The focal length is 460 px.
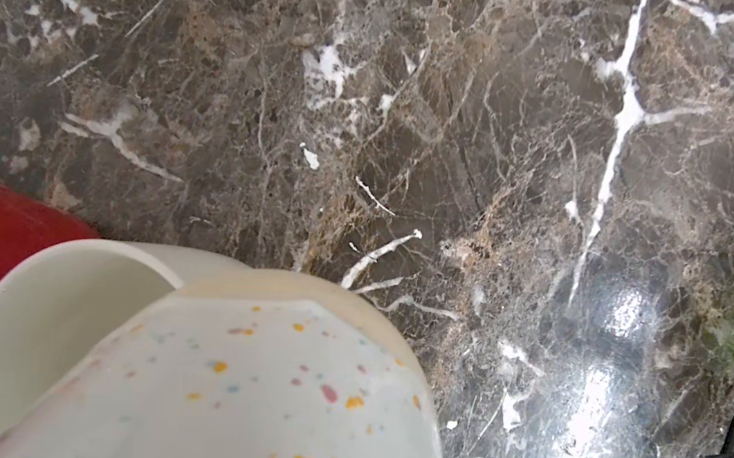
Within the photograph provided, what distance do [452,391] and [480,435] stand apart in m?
0.025

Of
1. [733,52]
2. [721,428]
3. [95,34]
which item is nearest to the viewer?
[721,428]

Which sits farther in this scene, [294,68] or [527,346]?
[294,68]

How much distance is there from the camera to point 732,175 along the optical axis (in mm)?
227

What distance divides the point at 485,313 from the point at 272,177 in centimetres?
13.0

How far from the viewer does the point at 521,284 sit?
231mm

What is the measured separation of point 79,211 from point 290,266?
4.41 inches

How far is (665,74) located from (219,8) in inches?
9.50

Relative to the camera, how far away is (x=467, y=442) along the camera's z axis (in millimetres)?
219

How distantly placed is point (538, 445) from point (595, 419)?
0.032 m

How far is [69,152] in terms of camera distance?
10.86 inches

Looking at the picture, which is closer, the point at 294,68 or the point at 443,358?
the point at 443,358

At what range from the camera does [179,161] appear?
267 millimetres

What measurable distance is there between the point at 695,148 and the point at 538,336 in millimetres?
128

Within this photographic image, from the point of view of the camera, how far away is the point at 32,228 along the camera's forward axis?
21.1 centimetres

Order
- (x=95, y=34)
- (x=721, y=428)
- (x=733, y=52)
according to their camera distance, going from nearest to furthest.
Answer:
(x=721, y=428) → (x=733, y=52) → (x=95, y=34)

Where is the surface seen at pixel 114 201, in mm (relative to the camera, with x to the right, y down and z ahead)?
(-127, -11, 268)

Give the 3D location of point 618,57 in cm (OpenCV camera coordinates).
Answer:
(13.7, -8.6, 24.8)

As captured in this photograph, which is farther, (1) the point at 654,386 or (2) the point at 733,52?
(2) the point at 733,52

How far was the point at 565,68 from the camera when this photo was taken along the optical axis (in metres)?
0.250

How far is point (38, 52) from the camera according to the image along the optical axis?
0.948 ft

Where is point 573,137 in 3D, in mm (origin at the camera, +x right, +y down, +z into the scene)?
(111, -45, 242)

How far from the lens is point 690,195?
0.749 feet
